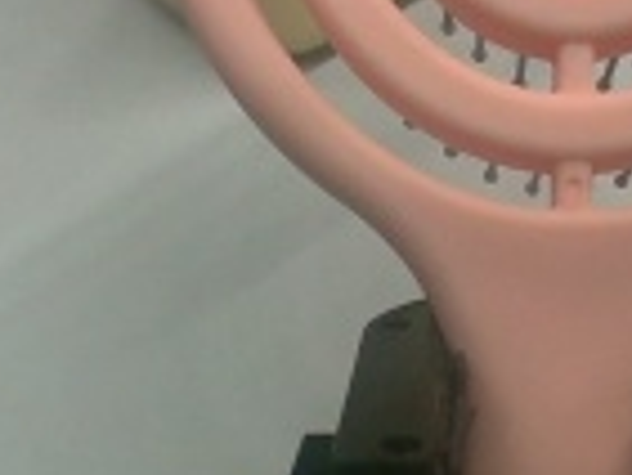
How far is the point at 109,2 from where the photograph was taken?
0.295 m

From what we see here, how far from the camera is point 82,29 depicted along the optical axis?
289mm

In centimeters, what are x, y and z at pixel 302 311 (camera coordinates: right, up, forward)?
(-0.2, -1.6, 21.2)

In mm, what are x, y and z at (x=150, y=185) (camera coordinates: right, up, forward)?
(-38, 12, 245)

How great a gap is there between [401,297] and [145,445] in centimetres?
6.1

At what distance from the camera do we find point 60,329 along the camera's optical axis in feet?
0.729

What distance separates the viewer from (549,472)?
0.242 feet

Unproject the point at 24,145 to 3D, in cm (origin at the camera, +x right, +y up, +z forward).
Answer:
(-7.2, 2.2, 26.3)

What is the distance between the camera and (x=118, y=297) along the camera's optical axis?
0.225m

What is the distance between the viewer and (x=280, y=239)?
0.226 m

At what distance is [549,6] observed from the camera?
73 mm

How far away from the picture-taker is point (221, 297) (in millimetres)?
218

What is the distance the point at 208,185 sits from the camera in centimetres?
24.1
